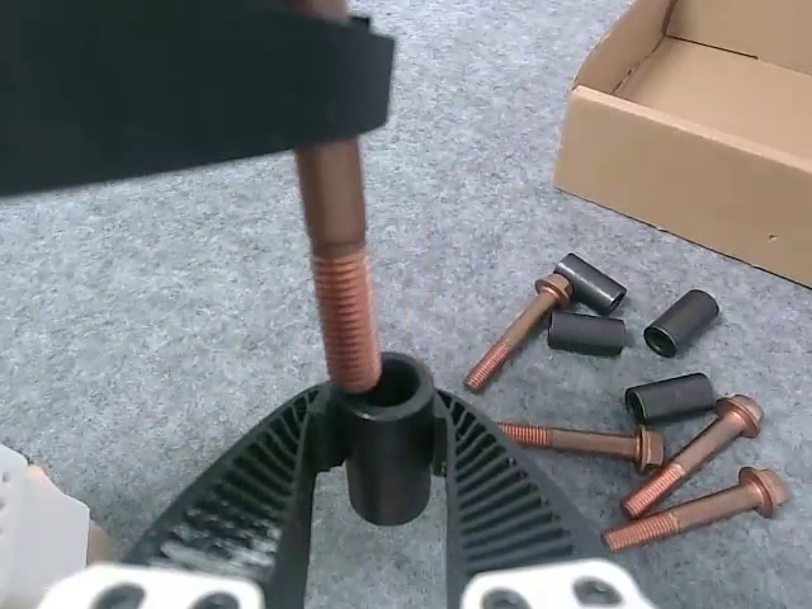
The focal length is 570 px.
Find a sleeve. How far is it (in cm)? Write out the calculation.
Position in the image: (387, 476)
Opposite edges: (343, 445), (434, 433)
Apparent size = √((434 - 343)² + (445 - 433)²) = 92 px
Physical size ≈ 1.9 cm
Depth = focal length × physical size / apparent size = 570 × 1.9 / 92 = 11.8 cm
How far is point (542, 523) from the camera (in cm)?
9.0
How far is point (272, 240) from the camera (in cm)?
33.5
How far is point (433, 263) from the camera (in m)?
0.32
